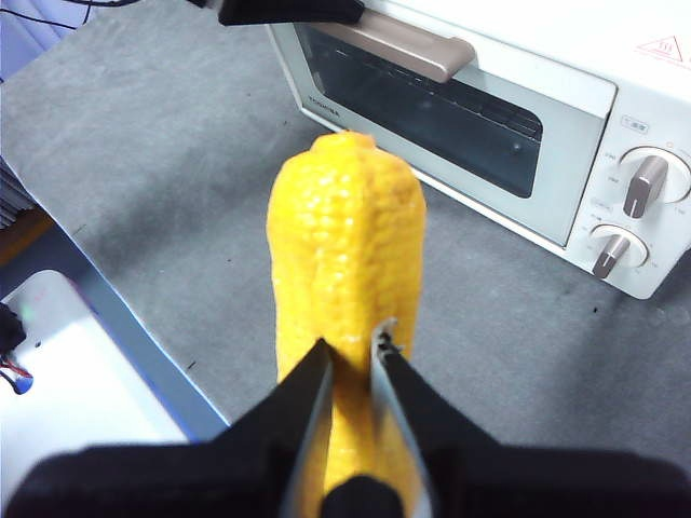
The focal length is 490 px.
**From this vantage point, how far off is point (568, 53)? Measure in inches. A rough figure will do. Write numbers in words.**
ten inches

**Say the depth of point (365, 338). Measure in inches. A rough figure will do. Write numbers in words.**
five inches

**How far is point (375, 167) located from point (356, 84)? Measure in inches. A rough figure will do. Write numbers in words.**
thirteen inches

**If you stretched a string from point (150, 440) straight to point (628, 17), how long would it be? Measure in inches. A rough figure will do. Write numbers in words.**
seventeen inches

